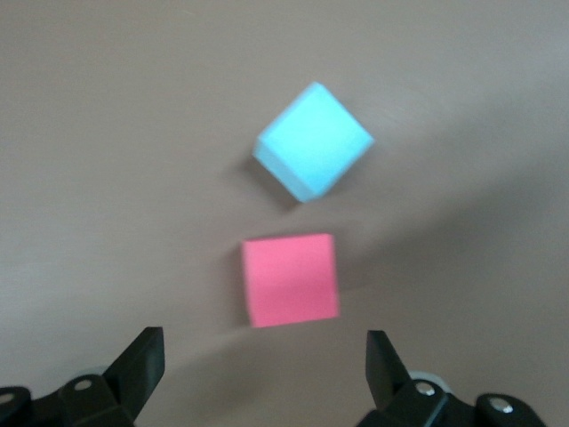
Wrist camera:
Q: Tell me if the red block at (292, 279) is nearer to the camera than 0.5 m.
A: yes
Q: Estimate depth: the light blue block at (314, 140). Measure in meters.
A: 0.245 m
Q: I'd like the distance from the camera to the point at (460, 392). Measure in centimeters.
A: 31.9 cm
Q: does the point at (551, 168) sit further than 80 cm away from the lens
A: no
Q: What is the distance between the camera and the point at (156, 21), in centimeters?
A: 28.7 cm
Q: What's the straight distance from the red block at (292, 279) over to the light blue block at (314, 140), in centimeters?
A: 9.9 cm
